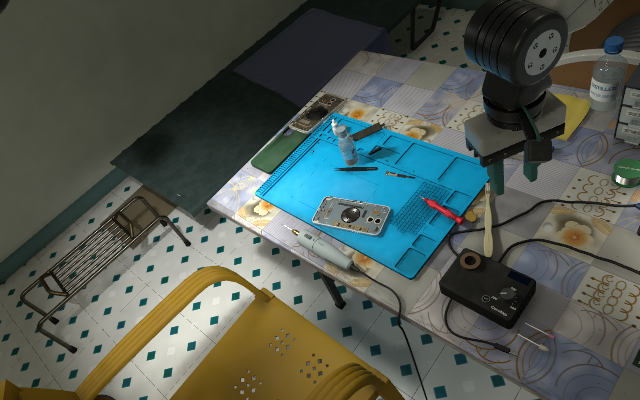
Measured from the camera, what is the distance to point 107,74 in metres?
2.350

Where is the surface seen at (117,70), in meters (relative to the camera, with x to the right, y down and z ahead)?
(-1.032, -0.660, 2.378)

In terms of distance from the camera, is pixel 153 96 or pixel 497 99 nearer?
pixel 497 99

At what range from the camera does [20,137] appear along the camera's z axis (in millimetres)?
2171

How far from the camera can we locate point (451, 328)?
765 millimetres

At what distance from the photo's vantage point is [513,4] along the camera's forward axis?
1.583 feet

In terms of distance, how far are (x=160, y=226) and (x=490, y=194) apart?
1.752 metres

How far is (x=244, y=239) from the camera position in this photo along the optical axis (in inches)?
80.22

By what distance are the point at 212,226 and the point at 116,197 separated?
72.3 cm

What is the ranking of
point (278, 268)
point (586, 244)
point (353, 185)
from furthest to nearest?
point (278, 268) → point (353, 185) → point (586, 244)

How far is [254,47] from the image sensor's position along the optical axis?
2.462m

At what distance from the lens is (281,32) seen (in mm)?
2471

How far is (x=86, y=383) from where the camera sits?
99.9 centimetres

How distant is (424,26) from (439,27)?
0.094 metres

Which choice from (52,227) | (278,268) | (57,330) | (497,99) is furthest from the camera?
(52,227)

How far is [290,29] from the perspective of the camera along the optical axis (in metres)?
2.466

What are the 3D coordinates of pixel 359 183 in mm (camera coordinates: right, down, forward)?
(88, -37, 1037)

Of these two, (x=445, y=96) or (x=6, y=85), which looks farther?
(x=6, y=85)

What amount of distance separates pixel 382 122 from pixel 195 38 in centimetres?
184.4

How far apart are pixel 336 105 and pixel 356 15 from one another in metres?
1.319

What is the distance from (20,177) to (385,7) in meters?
1.957

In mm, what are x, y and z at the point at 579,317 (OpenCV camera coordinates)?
(399, 181, 717)
